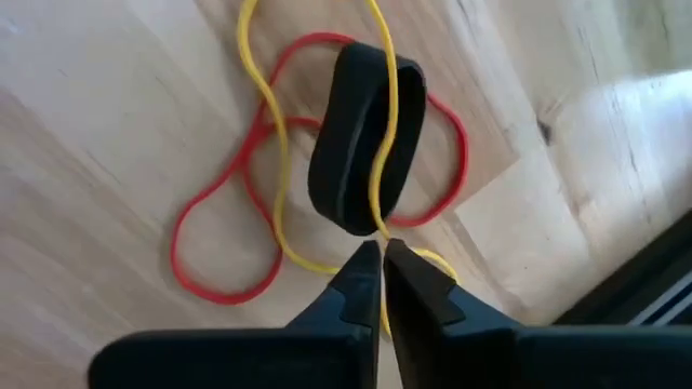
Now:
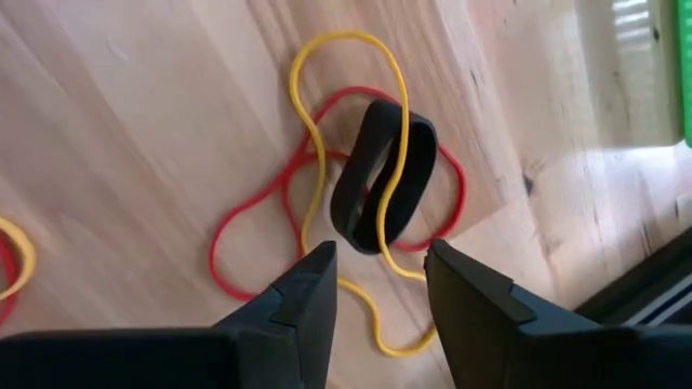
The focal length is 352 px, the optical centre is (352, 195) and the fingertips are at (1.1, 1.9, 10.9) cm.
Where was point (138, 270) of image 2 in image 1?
[94, 281]
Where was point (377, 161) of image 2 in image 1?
[357, 124]
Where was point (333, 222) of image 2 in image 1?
[314, 203]
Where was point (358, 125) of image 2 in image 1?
[327, 84]
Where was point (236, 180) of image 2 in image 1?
[188, 169]
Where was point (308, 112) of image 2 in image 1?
[262, 75]
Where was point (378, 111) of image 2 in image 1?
[353, 64]
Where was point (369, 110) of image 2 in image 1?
[339, 63]
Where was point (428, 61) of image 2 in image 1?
out of view
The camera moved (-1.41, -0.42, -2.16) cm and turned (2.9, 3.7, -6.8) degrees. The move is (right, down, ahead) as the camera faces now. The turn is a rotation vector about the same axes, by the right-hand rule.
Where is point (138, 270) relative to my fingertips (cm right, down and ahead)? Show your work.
Same point in image 1: (94, 281)
Lens distortion: small
With the camera's turn undone = (94, 281) rotated by (-2.9, -3.7, 6.8) degrees = (44, 270)
Shift in x = 44 - 138 = -94 px
Pixels from centre = 44 - 352 = -308 px
Depth = (focal length · move right - pixels from centre · move ahead) / shift = (352 · (-1.41) - (-308) · (-2.16)) / (-94) = (-496.32 - 665.28) / (-94) = -1161.6 / (-94) = 12.4 cm
Right of the camera = (x - centre x) · depth / focal length = (138 - 352) · 12.4 / 352 = -7.5 cm
Down from the camera = (y - centre y) · depth / focal length = (270 - 195) · 12.4 / 352 = 2.6 cm
From the fingertips = (right, down, depth) - fingertips = (-7.5, 2.6, 12.4) - (1.1, 1.9, 10.9) = (-8.6, 0.7, 1.5) cm
Is that point where the fingertips would close? no
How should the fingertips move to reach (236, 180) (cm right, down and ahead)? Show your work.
Same point in image 1: (188, 169)
Lens distortion: small
With the camera's turn undone = (188, 169) rotated by (-2.9, -3.7, 6.8) degrees = (164, 165)
Shift in x = 164 - 236 = -72 px
Pixels from centre = 164 - 352 = -188 px
Depth = (focal length · move right - pixels from centre · move ahead) / shift = (352 · (-1.41) - (-188) · (-2.16)) / (-72) = (-496.32 - 406.08) / (-72) = -902.4 / (-72) = 12.5 cm
Right of the camera = (x - centre x) · depth / focal length = (236 - 352) · 12.5 / 352 = -4.1 cm
Down from the camera = (y - centre y) · depth / focal length = (180 - 195) · 12.5 / 352 = -0.5 cm
From the fingertips = (right, down, depth) - fingertips = (-4.1, -0.5, 12.5) - (1.1, 1.9, 10.9) = (-5.2, -2.4, 1.6) cm
Is that point where the fingertips would close? no
